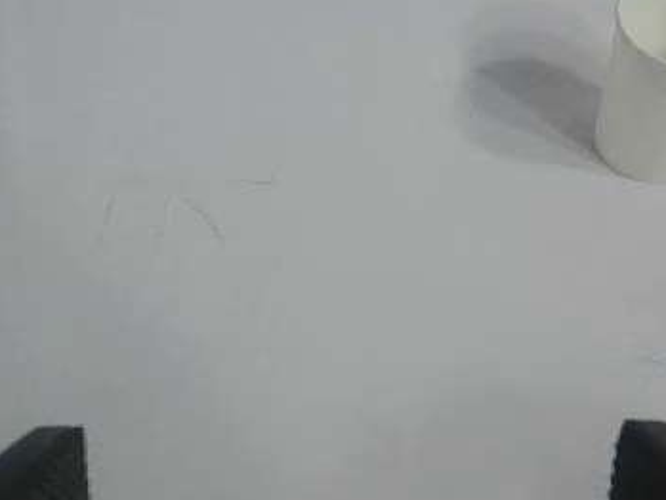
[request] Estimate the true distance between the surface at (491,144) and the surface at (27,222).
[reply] distance from the surface at (491,144) to the surface at (27,222) is roughly 8.8 inches
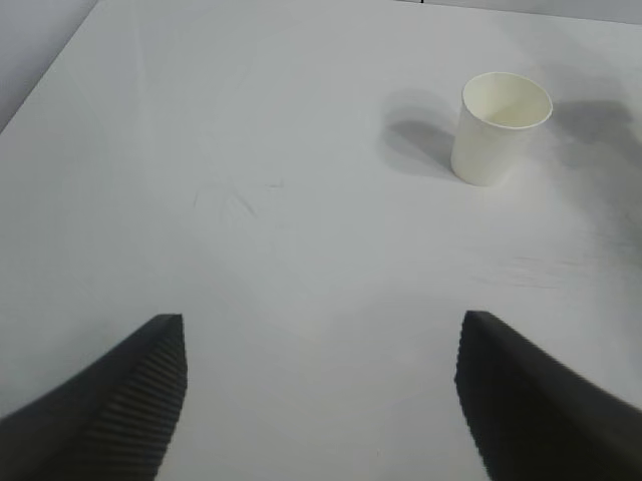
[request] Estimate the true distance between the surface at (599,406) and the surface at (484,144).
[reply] distance from the surface at (599,406) to the surface at (484,144) is roughly 14.7 inches
